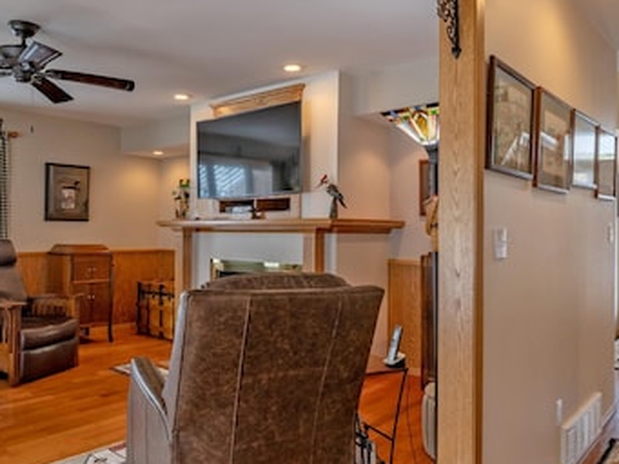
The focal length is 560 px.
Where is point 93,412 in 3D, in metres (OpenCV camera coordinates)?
(-1.40, 1.16, 3.50)

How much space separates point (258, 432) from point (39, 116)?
17.0 feet

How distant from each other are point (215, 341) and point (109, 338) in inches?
184

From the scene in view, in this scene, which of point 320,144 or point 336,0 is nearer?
point 336,0

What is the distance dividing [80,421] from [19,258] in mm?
2927

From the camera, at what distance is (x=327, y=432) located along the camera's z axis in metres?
1.94

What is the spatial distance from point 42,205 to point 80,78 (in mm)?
3028

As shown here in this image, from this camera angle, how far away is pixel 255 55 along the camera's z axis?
399 cm

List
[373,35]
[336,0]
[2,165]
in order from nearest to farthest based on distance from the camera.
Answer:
[336,0]
[373,35]
[2,165]

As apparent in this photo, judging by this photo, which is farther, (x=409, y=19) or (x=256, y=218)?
(x=256, y=218)

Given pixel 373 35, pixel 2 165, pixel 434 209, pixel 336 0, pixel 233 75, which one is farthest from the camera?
pixel 2 165

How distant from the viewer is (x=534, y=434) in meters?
2.45

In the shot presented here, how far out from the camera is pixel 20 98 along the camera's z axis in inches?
203

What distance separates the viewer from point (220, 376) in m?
1.65

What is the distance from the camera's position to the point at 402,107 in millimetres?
4368

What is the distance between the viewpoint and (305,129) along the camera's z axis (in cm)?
461

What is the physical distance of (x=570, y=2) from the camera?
296 cm

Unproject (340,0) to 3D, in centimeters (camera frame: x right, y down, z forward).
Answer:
(16, -126, 306)

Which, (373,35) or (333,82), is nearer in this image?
(373,35)

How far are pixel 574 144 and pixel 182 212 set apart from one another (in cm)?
418

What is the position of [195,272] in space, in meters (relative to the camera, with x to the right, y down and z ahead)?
(-1.14, 0.40, 5.42)

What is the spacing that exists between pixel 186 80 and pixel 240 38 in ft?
3.81

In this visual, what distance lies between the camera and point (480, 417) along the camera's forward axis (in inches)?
75.8
